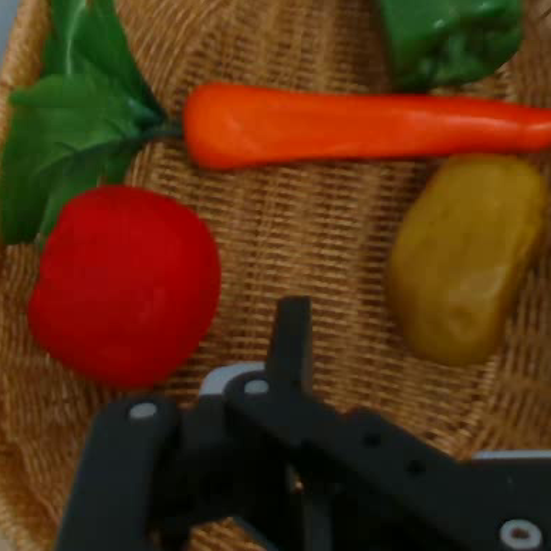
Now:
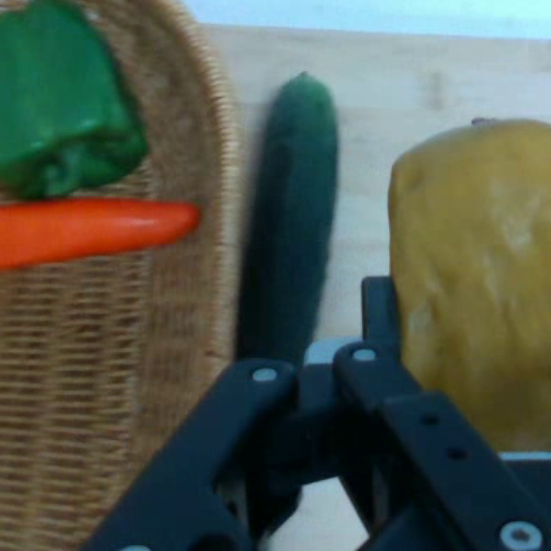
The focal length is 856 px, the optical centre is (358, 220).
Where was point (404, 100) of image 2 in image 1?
out of view
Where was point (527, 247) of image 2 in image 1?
out of view
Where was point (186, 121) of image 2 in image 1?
out of view
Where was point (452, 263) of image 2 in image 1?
out of view
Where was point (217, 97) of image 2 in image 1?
out of view
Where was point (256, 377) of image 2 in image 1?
on the gripper
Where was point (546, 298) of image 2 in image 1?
out of view
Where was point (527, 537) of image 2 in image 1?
on the gripper
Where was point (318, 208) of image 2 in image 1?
out of view
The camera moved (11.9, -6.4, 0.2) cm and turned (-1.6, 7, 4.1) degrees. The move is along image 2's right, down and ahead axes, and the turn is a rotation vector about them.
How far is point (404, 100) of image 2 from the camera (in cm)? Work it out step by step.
Same point in image 1: out of view, so can't triangulate
Estimated depth ≈ 45.9 cm
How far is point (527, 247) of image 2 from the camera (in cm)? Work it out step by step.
Same point in image 1: out of view, so can't triangulate
Estimated depth ≈ 17.8 cm
